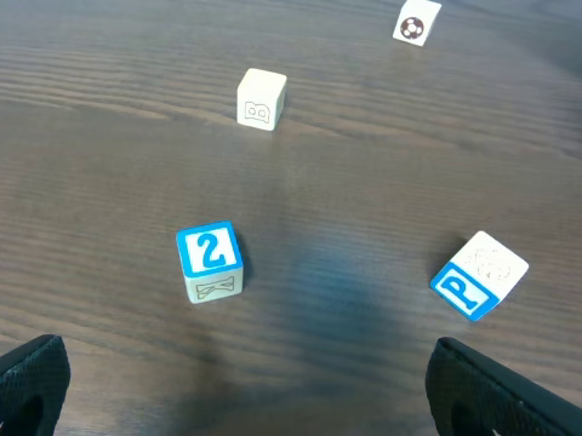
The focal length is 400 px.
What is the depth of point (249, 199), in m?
0.262
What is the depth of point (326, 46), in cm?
37.2
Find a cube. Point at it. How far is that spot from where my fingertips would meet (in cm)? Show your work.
Where the fingertips would meet: at (239, 358), depth ≈ 9.5 cm
Cube: at (481, 273), depth ≈ 19.9 cm
Forward = object depth - fingertip depth = 19.9 - 9.5 = 10.4 cm
Right of the fingertips ≈ 12.2 cm
Down from the fingertips ≈ -0.6 cm
Total distance = sqrt(forward^2 + right^2 + down^2) = sqrt(10.4^2 + 12.2^2 + (-0.6)^2) = 16.0 cm
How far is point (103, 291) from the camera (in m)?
0.222
